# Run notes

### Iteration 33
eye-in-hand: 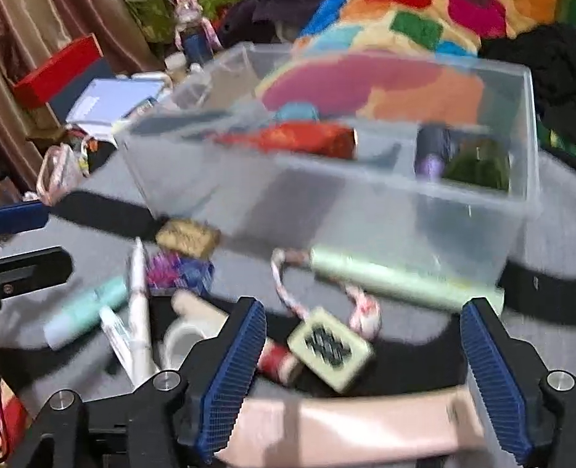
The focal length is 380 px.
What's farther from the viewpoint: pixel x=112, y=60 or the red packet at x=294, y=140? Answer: Pixel x=112, y=60.
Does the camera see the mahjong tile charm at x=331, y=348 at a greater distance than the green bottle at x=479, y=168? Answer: Nope.
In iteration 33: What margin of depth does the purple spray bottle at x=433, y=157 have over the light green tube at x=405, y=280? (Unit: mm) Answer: 52 mm.
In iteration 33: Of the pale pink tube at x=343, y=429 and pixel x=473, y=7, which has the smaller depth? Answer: The pale pink tube at x=343, y=429.

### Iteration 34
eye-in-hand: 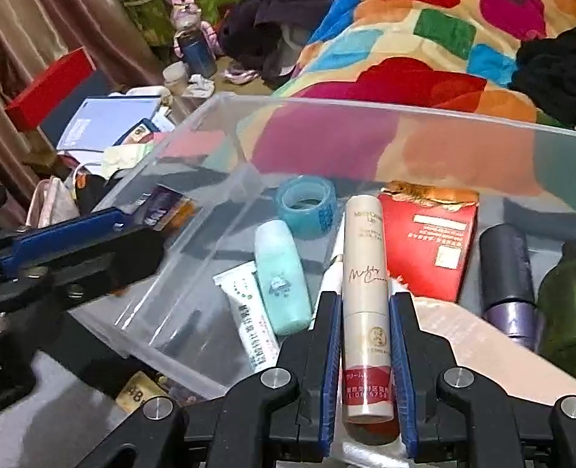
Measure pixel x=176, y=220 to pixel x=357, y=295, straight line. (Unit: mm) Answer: 71 mm.
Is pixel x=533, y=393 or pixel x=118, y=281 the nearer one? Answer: Pixel x=533, y=393.

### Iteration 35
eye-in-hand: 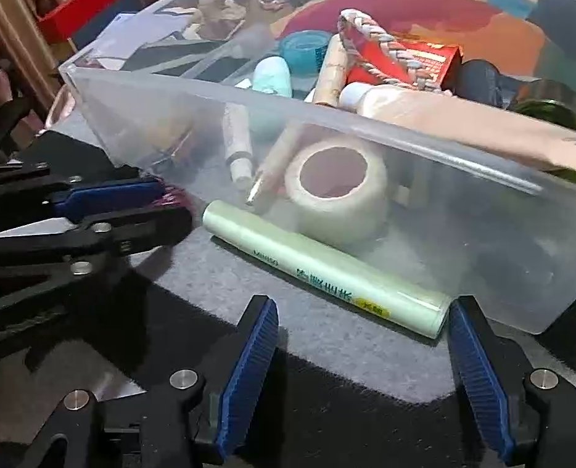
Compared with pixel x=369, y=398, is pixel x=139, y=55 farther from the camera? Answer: Yep.
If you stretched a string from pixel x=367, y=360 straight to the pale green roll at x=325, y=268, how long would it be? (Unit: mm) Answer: 35 mm.
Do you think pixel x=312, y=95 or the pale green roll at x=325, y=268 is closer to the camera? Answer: The pale green roll at x=325, y=268.
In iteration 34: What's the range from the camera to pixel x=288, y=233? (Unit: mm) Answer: 224 mm.
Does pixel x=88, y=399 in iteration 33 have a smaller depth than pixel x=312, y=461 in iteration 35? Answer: Nope.
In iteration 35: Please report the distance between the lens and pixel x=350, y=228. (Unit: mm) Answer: 122 mm.
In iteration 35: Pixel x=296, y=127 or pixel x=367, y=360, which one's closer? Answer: Pixel x=296, y=127.
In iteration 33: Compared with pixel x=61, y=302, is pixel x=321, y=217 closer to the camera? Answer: Yep.
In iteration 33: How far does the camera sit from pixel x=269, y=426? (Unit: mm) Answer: 154 mm.
